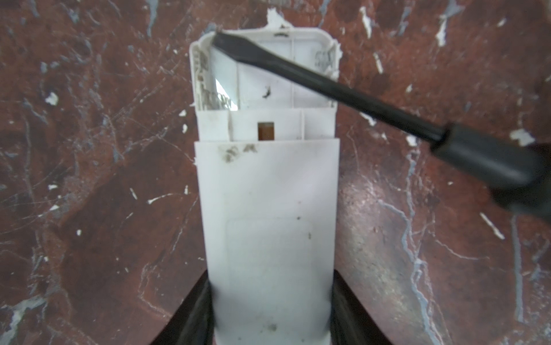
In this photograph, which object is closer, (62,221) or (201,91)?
(201,91)

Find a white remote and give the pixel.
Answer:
[268, 194]

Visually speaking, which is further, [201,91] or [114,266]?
[114,266]

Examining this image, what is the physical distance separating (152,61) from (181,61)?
13 millimetres

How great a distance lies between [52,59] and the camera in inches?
3.43

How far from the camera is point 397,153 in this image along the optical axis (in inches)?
3.21

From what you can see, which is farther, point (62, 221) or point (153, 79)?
point (62, 221)

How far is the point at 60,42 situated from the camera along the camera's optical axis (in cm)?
8.5

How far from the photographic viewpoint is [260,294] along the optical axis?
7.7cm

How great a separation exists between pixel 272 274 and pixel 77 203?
0.109 metres

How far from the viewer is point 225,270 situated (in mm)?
76

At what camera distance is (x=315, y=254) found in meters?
0.075

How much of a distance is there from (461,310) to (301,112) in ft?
0.390

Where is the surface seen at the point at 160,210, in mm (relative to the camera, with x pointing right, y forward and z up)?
(-58, 98, -18)

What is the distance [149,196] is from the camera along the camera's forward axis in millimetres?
97

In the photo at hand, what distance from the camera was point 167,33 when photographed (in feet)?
0.263

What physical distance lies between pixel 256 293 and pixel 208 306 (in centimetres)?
2.1

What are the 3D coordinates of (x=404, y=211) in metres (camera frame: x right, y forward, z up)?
(0.058, 0.087, -0.017)
